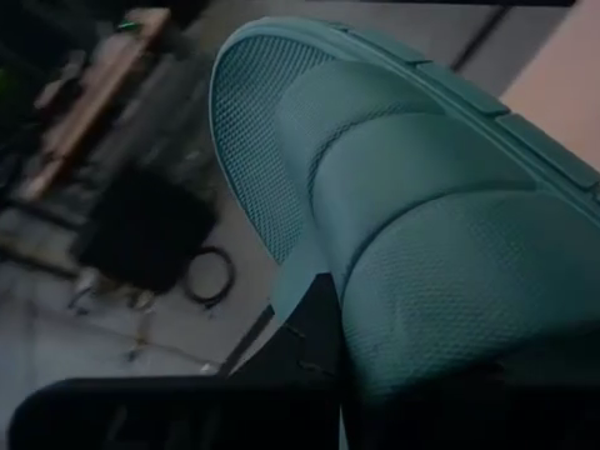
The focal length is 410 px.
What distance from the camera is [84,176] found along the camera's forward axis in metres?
2.466

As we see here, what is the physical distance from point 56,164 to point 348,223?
239.7 centimetres

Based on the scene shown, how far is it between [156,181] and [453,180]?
221.7cm

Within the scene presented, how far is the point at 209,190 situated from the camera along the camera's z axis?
2.575 meters

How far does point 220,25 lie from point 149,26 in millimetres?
1773

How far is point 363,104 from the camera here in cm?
10.8

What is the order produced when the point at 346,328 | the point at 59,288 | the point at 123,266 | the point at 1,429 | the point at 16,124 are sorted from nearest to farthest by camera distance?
1. the point at 346,328
2. the point at 123,266
3. the point at 16,124
4. the point at 1,429
5. the point at 59,288

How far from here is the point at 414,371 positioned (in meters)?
0.059

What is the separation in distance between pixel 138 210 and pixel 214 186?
56.6cm

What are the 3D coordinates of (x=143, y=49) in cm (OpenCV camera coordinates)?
(-79.7, -89.3, 206.7)

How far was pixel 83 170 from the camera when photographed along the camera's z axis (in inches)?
96.25

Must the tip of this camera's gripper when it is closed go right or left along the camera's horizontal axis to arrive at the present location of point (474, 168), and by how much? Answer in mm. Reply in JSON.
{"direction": "right", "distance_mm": 26}

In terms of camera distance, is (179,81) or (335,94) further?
(179,81)

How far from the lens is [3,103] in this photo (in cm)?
235.2

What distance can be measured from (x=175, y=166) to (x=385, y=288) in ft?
8.683

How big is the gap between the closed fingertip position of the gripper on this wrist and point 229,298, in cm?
195.0

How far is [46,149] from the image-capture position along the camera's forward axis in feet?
7.751

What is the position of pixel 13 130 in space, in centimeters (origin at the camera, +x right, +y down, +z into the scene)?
(-171.9, -56.6, 243.8)

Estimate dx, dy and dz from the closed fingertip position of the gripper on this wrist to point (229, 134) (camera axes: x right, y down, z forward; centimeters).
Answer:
(-4.1, -5.6, 5.4)

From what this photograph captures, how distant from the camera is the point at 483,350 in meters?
0.060

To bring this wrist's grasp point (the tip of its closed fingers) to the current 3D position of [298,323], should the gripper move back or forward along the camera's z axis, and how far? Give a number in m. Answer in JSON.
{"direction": "back", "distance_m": 0.032}

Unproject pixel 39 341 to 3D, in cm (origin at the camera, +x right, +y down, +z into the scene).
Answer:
(-197.2, 88.5, 306.3)

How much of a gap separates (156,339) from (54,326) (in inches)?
52.35

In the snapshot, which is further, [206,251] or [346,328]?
[206,251]

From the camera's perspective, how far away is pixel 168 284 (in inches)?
89.33

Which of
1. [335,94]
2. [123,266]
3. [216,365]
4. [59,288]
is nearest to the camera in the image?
[335,94]
